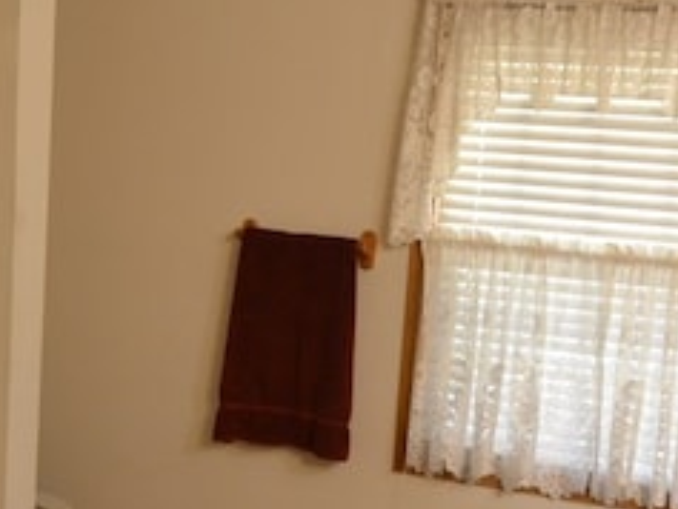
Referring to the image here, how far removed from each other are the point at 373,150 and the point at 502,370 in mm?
732

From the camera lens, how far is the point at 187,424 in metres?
2.95

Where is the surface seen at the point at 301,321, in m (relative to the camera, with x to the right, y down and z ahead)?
(-0.10, 0.20, 2.76)

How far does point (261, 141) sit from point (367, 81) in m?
0.37

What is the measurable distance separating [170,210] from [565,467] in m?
1.42

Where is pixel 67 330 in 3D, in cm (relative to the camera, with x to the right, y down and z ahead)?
(-87, 25, 309)

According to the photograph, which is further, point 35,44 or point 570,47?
point 570,47

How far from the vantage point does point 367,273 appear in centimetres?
274

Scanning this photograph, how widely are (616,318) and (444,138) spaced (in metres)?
0.68

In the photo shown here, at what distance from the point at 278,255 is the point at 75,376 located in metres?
0.84

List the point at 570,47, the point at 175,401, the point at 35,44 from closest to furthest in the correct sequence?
1. the point at 35,44
2. the point at 570,47
3. the point at 175,401

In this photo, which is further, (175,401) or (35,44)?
(175,401)

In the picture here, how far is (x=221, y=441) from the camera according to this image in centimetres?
289

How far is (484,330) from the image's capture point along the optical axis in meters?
2.58

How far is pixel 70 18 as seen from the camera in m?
3.06

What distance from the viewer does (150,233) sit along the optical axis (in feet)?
9.75

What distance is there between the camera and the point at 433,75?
2606 mm

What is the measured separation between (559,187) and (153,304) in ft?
4.30

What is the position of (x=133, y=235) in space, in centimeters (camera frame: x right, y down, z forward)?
(-64, -5, 299)

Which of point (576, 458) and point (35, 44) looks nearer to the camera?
point (35, 44)

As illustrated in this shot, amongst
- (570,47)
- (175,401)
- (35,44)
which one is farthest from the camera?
(175,401)

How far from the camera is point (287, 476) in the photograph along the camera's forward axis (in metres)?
2.84

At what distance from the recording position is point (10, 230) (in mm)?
1974
